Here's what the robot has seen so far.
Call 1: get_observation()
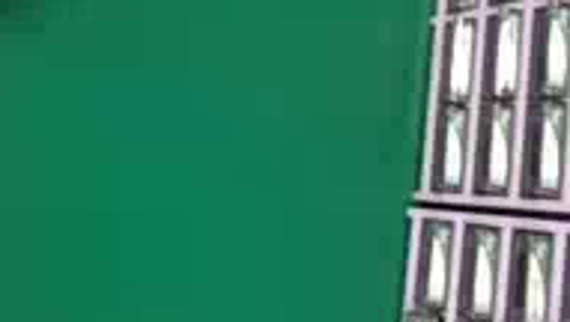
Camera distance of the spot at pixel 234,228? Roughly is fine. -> 48cm
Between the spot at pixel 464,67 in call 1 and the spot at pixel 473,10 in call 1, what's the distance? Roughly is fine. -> 5cm
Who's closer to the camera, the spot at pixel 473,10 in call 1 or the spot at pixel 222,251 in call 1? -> the spot at pixel 222,251 in call 1
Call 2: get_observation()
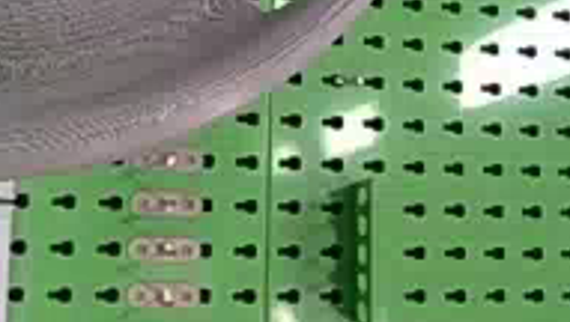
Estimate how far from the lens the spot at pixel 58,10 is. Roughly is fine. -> 15cm
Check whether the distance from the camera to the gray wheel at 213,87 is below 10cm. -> no
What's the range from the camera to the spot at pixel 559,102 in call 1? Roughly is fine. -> 49cm
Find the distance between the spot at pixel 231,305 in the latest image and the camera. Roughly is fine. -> 72cm
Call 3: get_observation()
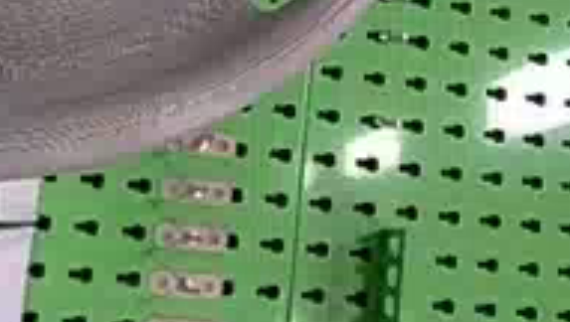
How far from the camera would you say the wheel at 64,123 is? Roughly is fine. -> 13cm
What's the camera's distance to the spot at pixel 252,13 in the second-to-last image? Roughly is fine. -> 17cm
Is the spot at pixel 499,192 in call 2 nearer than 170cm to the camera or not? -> yes
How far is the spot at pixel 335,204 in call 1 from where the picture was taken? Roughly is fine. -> 53cm
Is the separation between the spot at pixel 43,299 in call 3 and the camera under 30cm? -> no
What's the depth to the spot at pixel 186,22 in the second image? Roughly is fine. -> 16cm
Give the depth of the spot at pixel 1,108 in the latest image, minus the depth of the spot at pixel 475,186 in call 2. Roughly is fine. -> -65cm
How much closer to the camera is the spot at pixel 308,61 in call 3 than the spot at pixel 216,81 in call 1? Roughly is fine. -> 31cm
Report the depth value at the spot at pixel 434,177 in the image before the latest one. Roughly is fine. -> 77cm
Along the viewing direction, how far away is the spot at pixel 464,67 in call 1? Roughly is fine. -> 56cm
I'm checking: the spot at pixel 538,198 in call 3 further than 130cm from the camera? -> no
